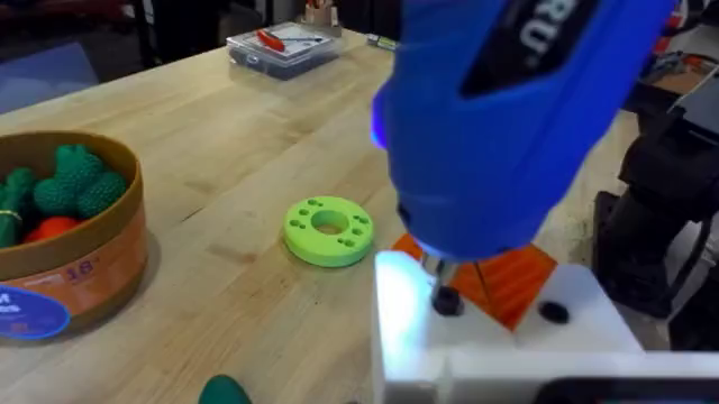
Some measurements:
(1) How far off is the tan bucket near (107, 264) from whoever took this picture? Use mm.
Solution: about 275 mm
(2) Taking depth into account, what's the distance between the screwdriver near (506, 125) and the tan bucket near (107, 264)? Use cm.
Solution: about 27.7 cm
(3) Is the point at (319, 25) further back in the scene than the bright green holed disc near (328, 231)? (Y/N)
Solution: Y
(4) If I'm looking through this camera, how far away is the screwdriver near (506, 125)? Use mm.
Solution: about 95 mm
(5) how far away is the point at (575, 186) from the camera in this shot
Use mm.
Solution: about 561 mm
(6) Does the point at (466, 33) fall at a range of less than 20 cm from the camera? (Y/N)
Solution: Y
